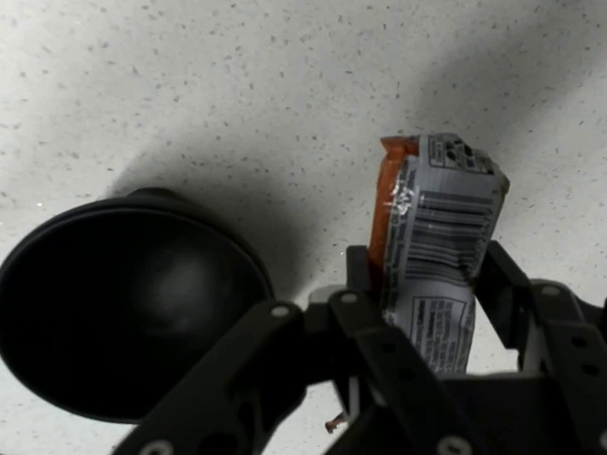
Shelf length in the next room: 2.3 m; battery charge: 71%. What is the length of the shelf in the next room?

The shelf in the next room is 2.3 m long.

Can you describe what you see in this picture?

A black gripper is around a wrapped bar with a silver and orange-red wrapper, next to a round black bowl or cup on a pale speckled surface.

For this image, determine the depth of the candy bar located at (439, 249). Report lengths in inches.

Looks like 5.7 inches.

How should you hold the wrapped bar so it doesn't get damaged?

Grip it gently, without crushing it

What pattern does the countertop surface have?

Small dark speckles

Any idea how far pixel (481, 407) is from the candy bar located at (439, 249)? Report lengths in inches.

The distance is about 2.6 inches.

